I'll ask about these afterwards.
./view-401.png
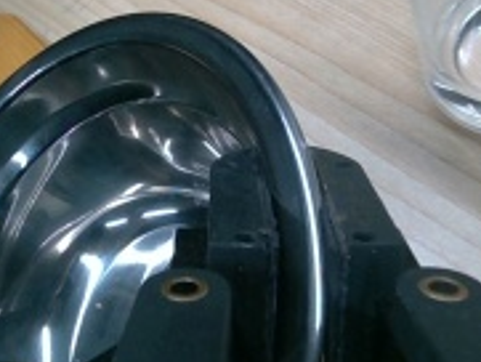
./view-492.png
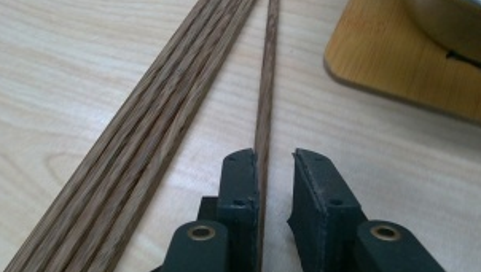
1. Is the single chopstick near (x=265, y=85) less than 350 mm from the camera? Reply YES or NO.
YES
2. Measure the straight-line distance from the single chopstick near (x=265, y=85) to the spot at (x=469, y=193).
84 mm
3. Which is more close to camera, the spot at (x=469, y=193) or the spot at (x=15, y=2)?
the spot at (x=469, y=193)
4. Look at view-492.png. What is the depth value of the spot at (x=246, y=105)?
143 mm
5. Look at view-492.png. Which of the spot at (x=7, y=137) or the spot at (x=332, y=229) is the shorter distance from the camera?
the spot at (x=332, y=229)
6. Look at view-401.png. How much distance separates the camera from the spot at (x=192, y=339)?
63 mm
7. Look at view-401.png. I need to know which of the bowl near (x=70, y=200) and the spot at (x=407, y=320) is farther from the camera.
the bowl near (x=70, y=200)
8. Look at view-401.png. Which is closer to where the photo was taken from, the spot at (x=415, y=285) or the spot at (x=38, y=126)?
the spot at (x=415, y=285)
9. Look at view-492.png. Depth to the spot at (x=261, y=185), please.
125 mm
